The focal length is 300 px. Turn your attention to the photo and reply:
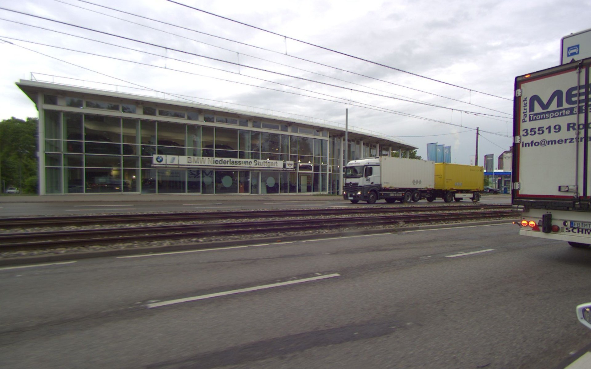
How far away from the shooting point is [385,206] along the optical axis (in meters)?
17.8

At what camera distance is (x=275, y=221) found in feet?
35.3

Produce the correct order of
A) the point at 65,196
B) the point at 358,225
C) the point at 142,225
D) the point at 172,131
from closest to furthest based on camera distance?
the point at 142,225 → the point at 358,225 → the point at 65,196 → the point at 172,131

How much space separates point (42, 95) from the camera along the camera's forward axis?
2240cm

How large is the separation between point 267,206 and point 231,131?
64.6 meters

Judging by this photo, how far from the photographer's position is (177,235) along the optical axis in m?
8.00

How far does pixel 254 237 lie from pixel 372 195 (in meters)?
19.3

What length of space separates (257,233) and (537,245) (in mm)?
7419

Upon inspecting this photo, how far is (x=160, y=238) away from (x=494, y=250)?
8.18 meters

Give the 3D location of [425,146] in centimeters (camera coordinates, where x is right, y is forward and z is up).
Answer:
(2044, 4837, 612)

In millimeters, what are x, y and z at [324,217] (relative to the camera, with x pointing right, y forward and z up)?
(1062, 11894, -1149)

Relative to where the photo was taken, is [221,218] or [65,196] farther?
[65,196]

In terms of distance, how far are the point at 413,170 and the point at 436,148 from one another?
25695mm

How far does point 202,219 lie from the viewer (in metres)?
10.9

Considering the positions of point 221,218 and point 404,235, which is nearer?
point 404,235

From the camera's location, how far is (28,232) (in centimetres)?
731

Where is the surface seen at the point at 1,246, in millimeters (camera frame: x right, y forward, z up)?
(-6138, 6278, -1190)

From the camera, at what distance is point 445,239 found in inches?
339

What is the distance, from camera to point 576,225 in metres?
5.70

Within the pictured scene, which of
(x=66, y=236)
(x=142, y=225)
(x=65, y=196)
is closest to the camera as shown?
(x=66, y=236)

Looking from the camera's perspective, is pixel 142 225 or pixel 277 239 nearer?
pixel 277 239

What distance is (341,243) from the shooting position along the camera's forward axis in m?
7.95

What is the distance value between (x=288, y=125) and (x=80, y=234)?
95.2 ft
